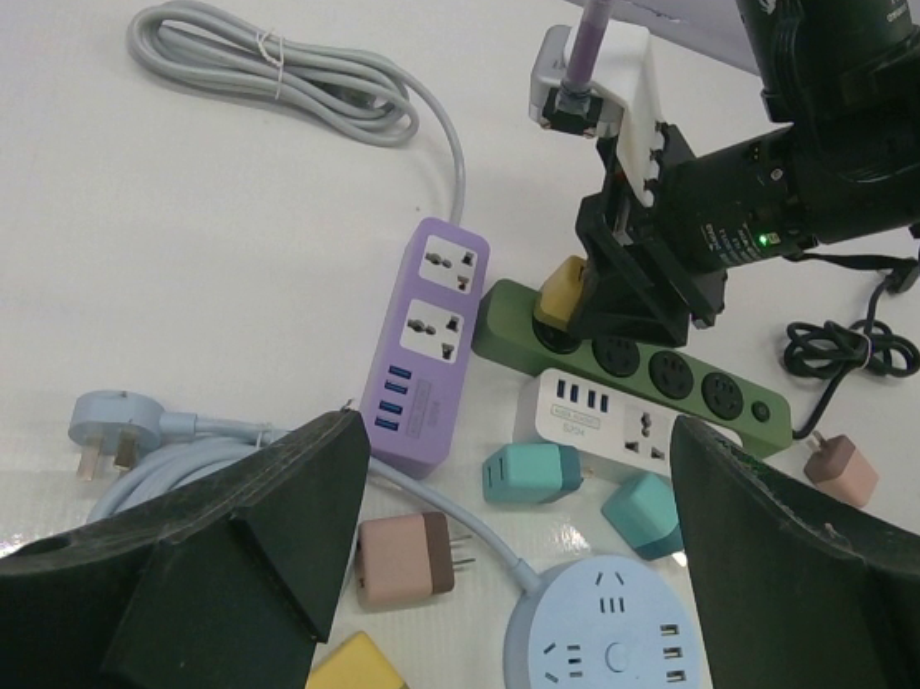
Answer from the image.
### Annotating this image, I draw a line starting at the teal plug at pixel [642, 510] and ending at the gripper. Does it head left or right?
left

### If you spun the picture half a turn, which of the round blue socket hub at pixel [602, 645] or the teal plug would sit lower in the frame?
the teal plug

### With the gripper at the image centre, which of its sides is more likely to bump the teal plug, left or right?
right

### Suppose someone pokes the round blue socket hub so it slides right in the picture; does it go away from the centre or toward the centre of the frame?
away from the centre

